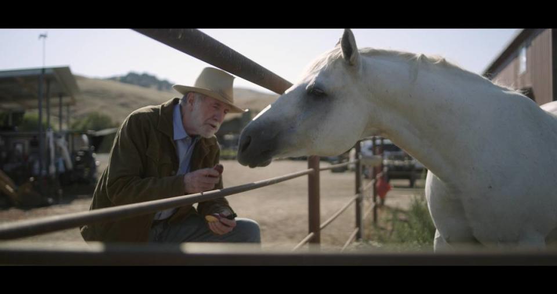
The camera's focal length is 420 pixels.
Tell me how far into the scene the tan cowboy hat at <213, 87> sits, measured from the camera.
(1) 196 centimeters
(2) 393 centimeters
1
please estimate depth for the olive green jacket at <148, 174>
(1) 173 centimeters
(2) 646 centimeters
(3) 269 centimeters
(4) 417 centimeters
1
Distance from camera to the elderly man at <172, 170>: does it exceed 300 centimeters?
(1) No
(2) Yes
1
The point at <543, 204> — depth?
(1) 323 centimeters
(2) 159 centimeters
2
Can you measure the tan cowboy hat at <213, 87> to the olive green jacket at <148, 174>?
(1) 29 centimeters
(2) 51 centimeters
2
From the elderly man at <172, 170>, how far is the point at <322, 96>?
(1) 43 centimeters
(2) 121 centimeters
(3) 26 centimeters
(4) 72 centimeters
4
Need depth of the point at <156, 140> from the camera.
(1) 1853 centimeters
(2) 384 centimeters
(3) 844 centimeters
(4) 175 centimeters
4
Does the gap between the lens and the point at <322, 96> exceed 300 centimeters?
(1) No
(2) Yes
1
